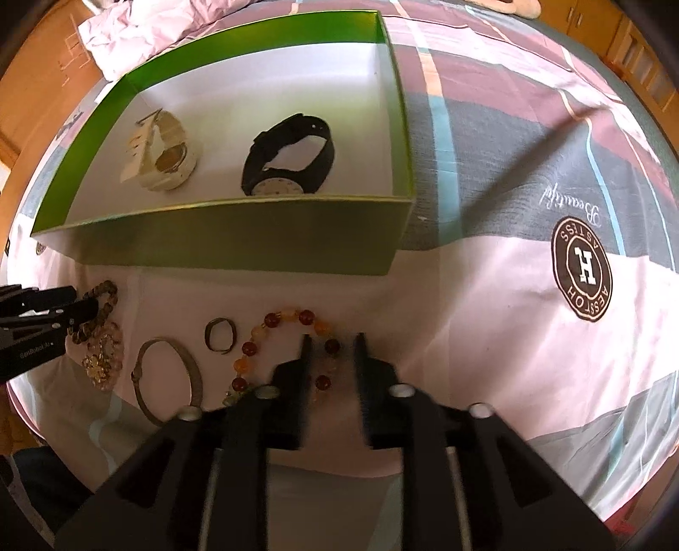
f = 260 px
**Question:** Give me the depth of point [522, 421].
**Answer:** About 0.106 m from the camera.

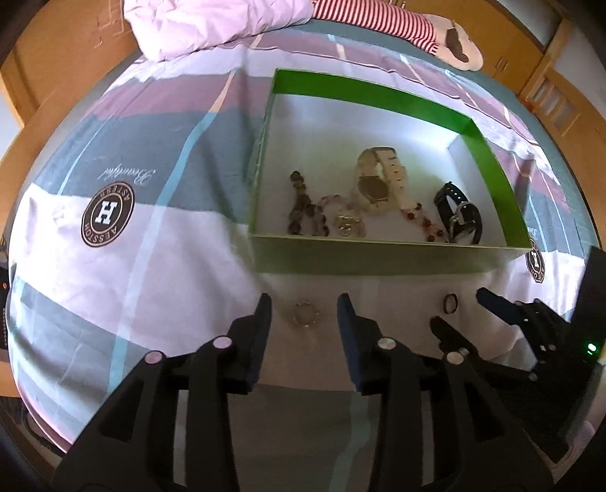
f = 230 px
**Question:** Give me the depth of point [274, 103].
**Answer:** About 0.241 m from the camera.

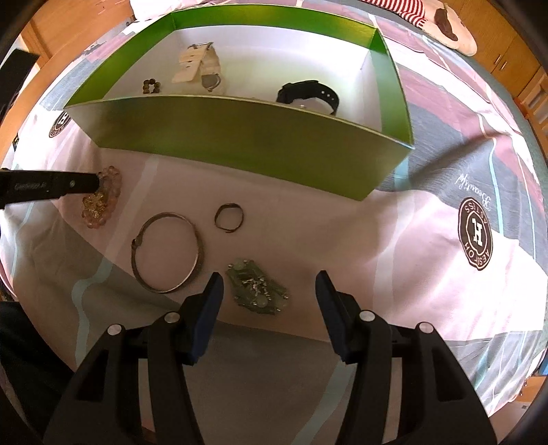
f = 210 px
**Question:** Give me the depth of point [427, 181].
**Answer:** About 0.146 m from the camera.

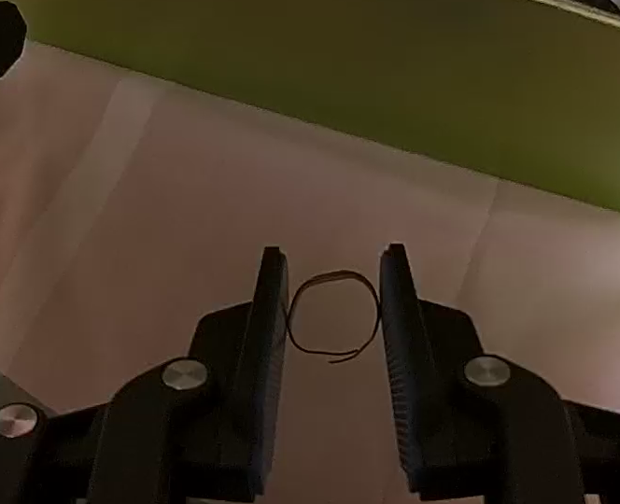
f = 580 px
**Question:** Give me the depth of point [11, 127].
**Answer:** About 0.167 m from the camera.

